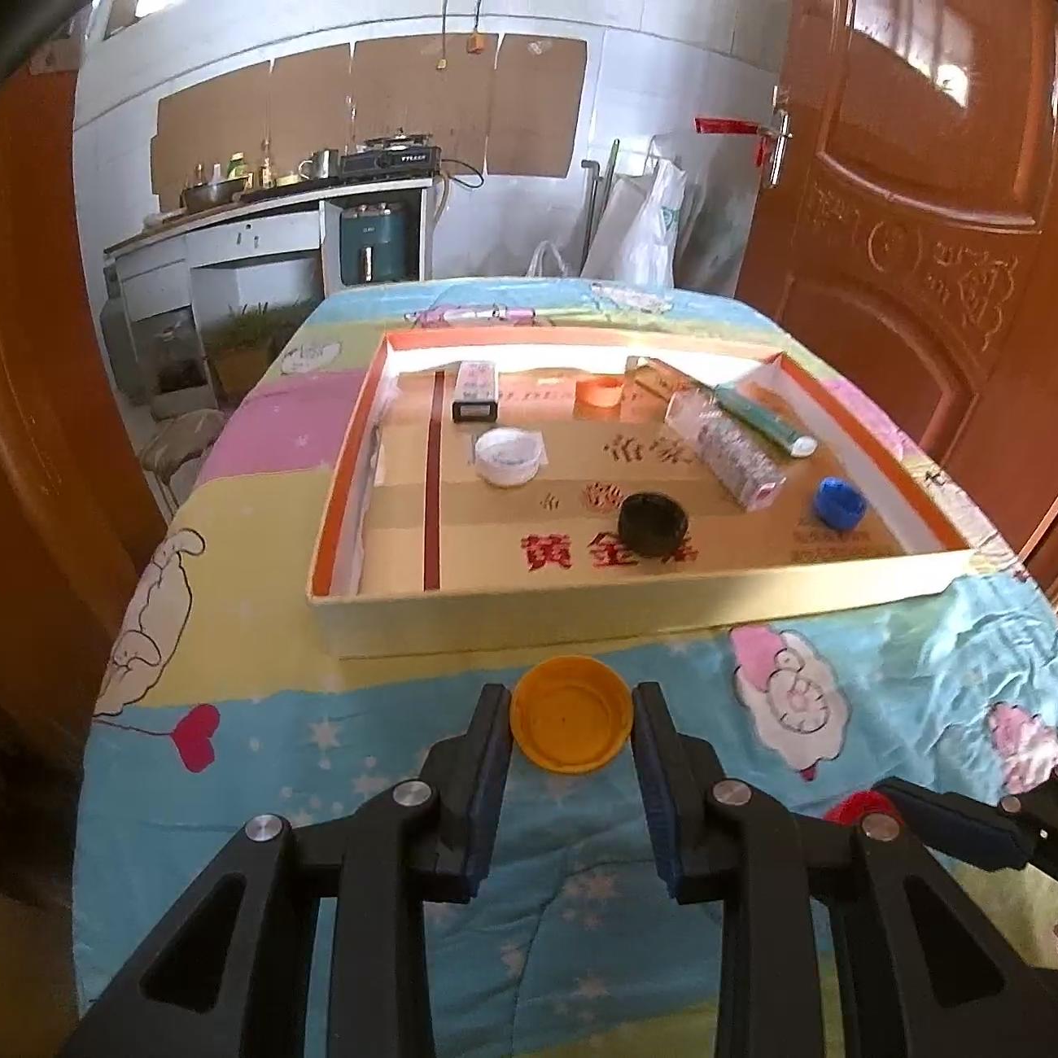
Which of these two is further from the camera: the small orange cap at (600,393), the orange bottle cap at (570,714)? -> the small orange cap
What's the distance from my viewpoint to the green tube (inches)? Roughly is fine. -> approximately 11 inches
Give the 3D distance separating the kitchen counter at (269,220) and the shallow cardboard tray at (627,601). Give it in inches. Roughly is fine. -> approximately 65 inches
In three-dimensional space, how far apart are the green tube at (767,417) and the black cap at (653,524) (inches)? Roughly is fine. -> approximately 6 inches
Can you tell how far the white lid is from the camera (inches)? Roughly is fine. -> approximately 9 inches
